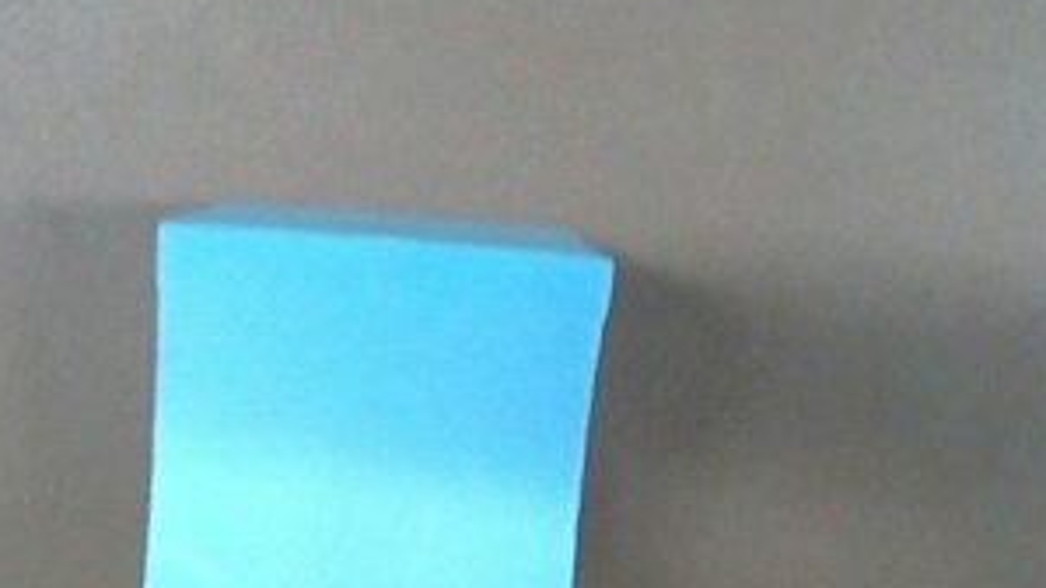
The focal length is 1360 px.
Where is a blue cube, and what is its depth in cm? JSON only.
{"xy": [376, 449], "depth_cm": 17.8}
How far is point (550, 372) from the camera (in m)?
0.177
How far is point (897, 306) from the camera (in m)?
0.237
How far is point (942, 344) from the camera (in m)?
0.238
